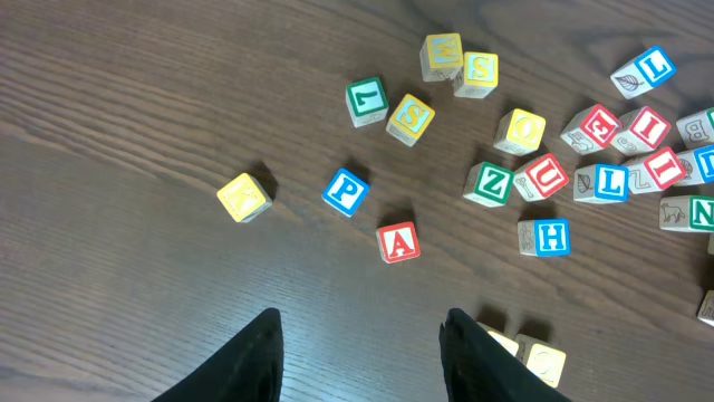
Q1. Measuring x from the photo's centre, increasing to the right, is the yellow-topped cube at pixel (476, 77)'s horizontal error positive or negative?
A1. positive

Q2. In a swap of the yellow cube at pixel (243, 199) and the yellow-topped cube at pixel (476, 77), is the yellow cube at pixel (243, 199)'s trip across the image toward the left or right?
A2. right

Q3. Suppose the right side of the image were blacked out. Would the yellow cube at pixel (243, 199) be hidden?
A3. no

